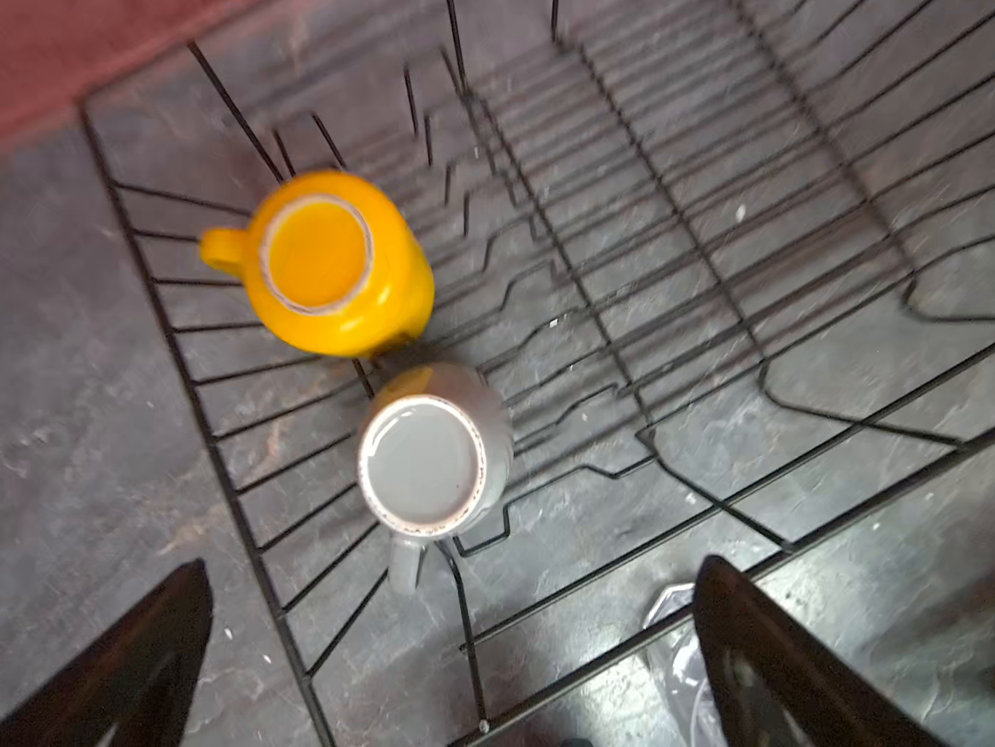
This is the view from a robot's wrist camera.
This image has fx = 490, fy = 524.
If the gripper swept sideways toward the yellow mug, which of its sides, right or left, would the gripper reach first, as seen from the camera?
right
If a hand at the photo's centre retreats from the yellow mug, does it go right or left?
right
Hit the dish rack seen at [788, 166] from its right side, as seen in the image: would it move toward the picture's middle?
yes
